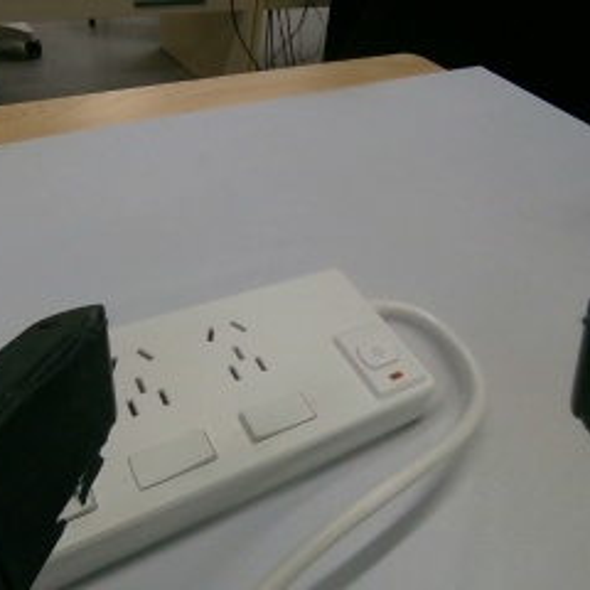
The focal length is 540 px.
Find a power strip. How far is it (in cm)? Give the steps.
Position in the image: (266, 377)
Edge pixels: (157, 318), (241, 499)
Size in pixels = sqrt((241 - 157)**2 + (499 - 318)**2) = 200 px
Actual size ~ 8.7 cm
Depth = focal length * actual size / size in pixels = 540 * 8.7 / 200 = 23.5 cm
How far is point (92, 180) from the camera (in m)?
0.353
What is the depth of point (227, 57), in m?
1.703
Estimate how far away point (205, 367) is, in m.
0.227
